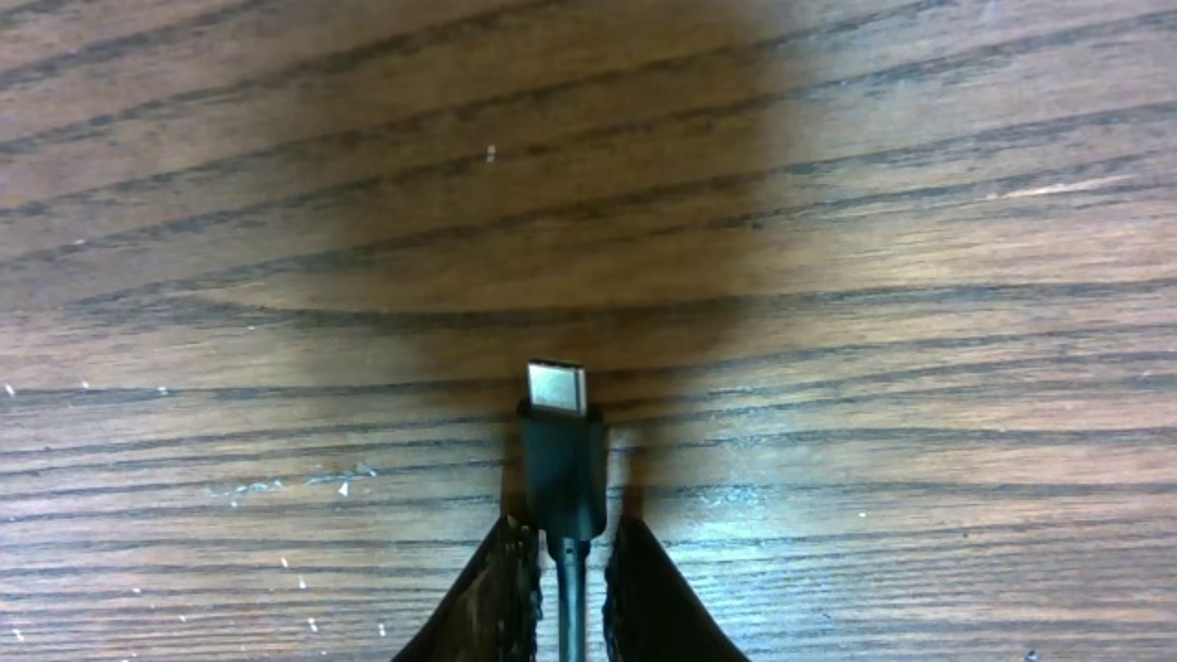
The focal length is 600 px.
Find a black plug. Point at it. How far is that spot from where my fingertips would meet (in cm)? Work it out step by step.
Where the fingertips would meet: pixel (581, 547), depth ≈ 9.5 cm
Black plug: pixel (561, 420), depth ≈ 8.4 cm
Forward = object depth − fingertip depth = 8.4 − 9.5 = -1.1 cm
Right of the fingertips ≈ -0.3 cm
Down from the fingertips ≈ -2.2 cm
Straight-line distance = √(forward² + right² + down²) = √((-1.1)² + (-0.3)² + (-2.2)²) = 2.5 cm
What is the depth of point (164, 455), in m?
0.09
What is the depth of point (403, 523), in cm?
9.7
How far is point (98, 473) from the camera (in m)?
0.10
